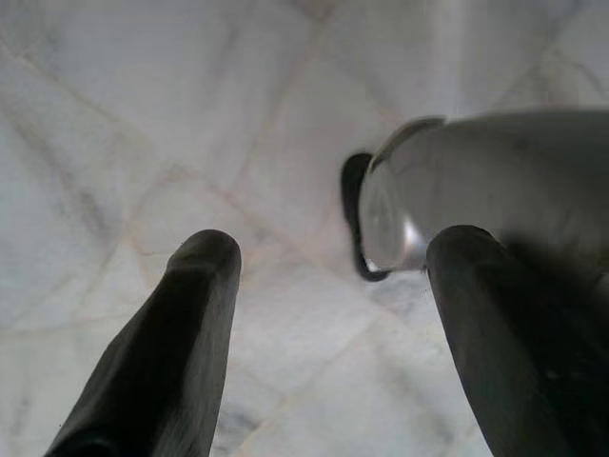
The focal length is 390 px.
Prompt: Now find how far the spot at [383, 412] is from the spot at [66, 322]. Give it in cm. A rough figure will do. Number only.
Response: 54

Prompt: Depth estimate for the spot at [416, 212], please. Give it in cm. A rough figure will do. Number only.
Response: 21

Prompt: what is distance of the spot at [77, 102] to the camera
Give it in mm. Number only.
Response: 575

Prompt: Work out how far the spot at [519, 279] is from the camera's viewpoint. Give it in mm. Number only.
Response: 74

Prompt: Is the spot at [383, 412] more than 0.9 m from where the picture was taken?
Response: no

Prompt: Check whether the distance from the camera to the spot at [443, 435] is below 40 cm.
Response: no

